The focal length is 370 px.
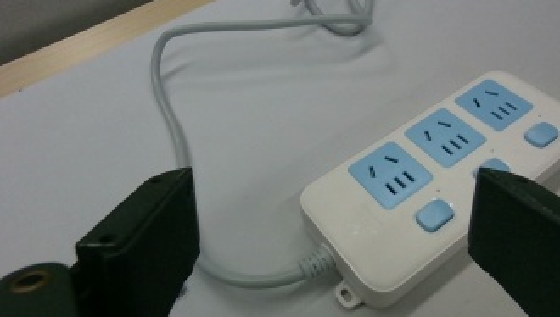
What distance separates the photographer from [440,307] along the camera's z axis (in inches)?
7.06

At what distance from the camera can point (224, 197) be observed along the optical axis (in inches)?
9.51

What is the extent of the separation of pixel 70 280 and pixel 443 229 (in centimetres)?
16.1

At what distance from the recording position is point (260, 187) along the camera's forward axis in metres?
0.242

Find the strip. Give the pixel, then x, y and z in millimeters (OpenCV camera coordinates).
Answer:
(455,170), at (96, 6, 194)

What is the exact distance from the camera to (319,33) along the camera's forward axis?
0.339 meters

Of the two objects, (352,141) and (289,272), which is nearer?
(289,272)

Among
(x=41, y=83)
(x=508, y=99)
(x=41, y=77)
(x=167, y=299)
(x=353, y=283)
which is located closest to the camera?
(x=167, y=299)

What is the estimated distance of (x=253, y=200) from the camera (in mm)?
236

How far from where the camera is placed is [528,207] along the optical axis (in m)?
0.074

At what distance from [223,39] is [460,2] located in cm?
23.0

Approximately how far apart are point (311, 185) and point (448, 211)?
72 millimetres

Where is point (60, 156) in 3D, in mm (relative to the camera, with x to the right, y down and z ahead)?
(-164, -1, 286)

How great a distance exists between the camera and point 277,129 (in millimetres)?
271

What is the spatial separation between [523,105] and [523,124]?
1.5cm

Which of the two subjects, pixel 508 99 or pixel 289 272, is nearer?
pixel 289 272

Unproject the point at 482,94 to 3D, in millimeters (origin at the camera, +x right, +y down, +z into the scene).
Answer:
(128, -41, 224)

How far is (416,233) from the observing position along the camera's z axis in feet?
0.578
